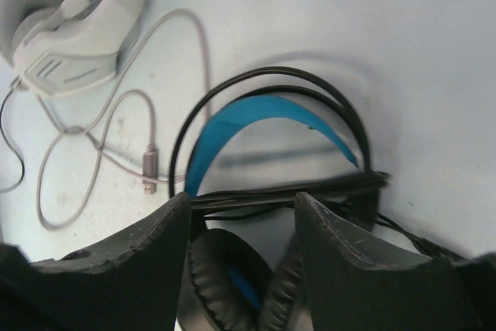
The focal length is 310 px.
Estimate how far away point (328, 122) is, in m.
0.261
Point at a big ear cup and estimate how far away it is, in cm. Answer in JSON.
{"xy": [285, 288], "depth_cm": 17.1}
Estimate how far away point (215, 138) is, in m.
0.272
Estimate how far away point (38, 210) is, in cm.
43.4
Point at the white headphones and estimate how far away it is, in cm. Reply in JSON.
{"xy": [58, 37], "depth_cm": 30.4}
